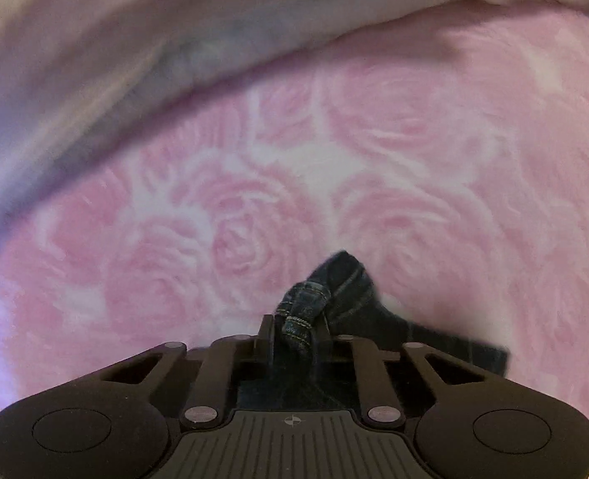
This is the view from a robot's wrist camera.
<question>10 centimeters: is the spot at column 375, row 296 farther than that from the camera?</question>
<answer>yes</answer>
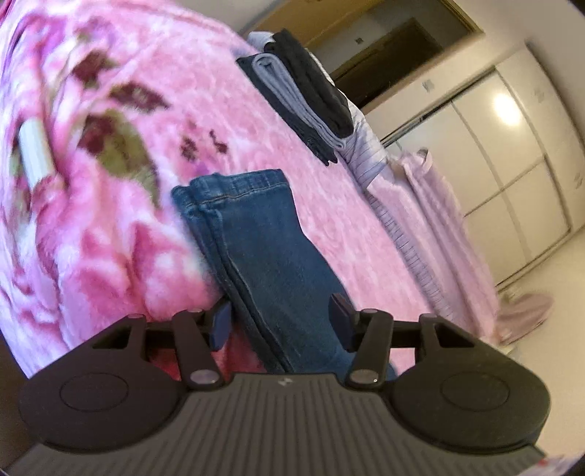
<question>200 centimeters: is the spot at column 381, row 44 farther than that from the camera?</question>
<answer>yes</answer>
